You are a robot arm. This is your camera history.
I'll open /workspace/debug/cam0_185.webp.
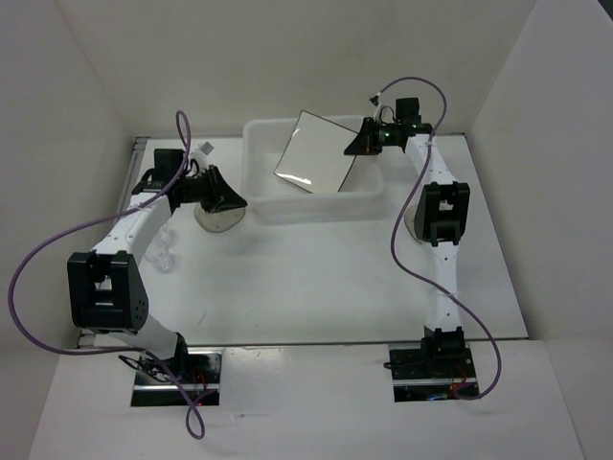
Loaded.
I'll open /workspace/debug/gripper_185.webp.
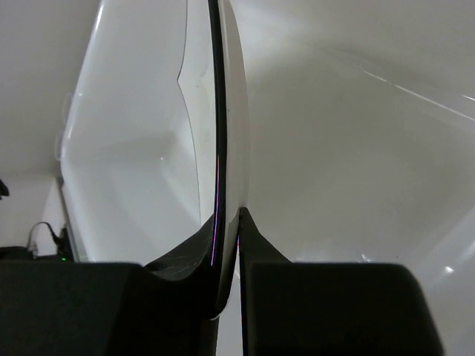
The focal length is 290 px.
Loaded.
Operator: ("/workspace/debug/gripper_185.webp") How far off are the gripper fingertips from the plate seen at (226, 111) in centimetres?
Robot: The separation between the fingertips and the plate seen at (226, 111) measures 6.2 centimeters.
